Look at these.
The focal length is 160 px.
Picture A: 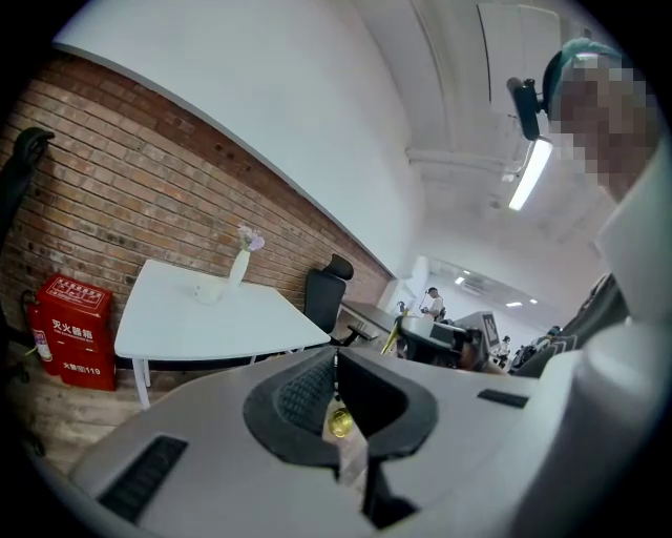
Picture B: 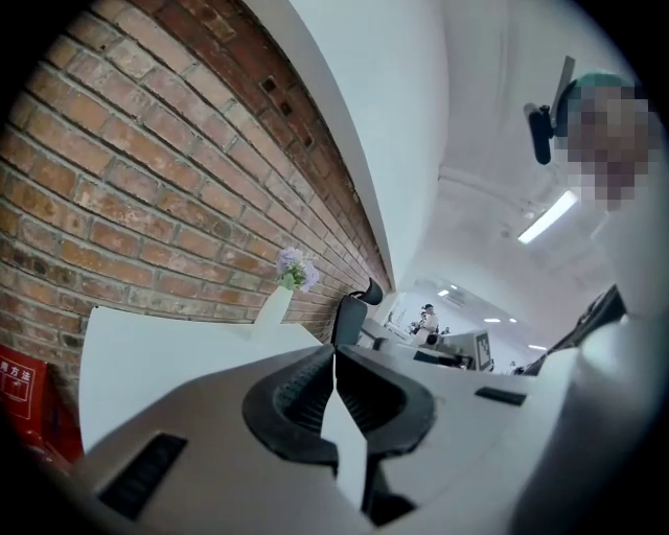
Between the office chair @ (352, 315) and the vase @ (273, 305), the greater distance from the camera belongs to the office chair.
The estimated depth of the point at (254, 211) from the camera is 39.8 centimetres.
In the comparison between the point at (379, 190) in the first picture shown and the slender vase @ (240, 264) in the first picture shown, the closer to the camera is the slender vase @ (240, 264) in the first picture shown.
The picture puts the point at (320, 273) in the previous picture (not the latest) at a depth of 136.8 centimetres.
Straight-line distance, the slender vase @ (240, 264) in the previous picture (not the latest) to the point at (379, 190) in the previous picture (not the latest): 146.0 centimetres.
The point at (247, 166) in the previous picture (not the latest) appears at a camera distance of 72.4 centimetres.
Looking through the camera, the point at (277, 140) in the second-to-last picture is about 65.6 centimetres away.
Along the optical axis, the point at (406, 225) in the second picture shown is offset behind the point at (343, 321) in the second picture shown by 20.3 centimetres.
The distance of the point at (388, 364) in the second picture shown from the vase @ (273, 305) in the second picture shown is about 45.2 centimetres.
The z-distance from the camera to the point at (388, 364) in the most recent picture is 7.7 centimetres.
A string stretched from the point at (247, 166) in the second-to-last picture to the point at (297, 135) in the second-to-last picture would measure 33.1 centimetres.
